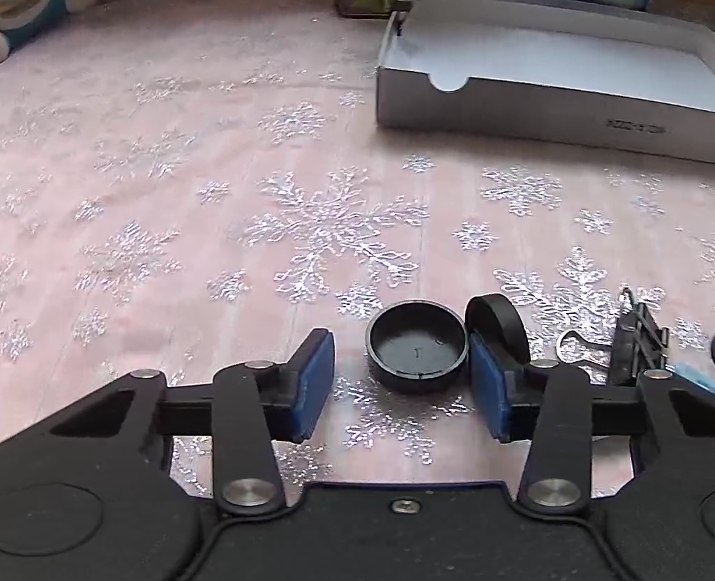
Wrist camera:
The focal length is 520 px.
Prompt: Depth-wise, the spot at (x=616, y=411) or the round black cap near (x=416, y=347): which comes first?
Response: The spot at (x=616, y=411)

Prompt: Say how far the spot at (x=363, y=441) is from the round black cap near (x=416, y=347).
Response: 0.035 metres

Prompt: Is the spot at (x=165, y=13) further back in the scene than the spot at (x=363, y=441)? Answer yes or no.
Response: Yes

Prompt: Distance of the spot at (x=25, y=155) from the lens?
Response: 0.272 metres

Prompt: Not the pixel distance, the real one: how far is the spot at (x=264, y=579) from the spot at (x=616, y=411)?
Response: 0.073 metres

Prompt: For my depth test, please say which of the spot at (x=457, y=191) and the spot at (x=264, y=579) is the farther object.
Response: The spot at (x=457, y=191)

